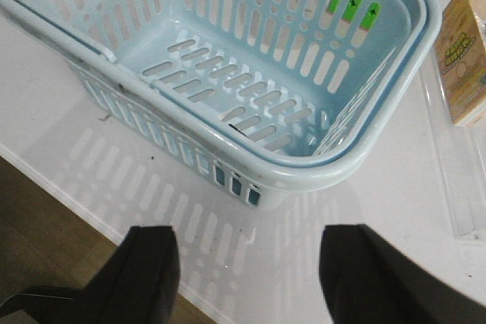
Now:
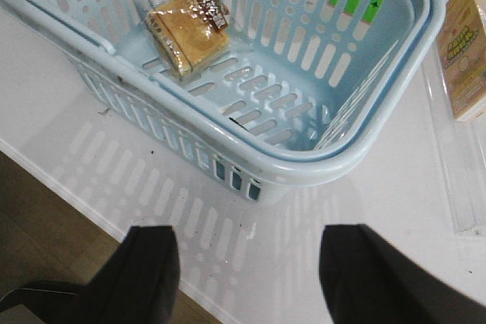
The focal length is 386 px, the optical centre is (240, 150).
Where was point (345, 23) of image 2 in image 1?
[344, 30]
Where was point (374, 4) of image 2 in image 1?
[372, 11]
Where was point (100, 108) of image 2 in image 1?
[101, 114]
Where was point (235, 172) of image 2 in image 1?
[234, 178]
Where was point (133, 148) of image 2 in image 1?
[134, 154]
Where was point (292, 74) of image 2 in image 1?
[291, 81]
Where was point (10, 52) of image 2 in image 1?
[12, 59]
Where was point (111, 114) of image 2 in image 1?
[111, 121]
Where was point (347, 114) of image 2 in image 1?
[346, 120]
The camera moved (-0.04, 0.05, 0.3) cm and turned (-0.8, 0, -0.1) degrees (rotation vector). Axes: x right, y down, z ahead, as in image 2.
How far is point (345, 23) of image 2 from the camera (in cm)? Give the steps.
Same point in image 1: (344, 30)
Lens distortion: small
With the camera's turn undone = (344, 30) rotated by (0.8, 0, 0.1) degrees = (345, 24)
Parallax in y = 24 - 23 = 1 px, too small to triangulate
Estimated depth ~ 38.0 cm
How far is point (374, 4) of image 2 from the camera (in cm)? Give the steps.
Same point in image 1: (372, 11)
Lens distortion: small
With the camera's turn undone = (372, 11) rotated by (0.8, 0, 0.1) degrees = (373, 5)
Parallax in x = 373 - 374 = -1 px, too small to triangulate
Estimated depth ~ 34.8 cm
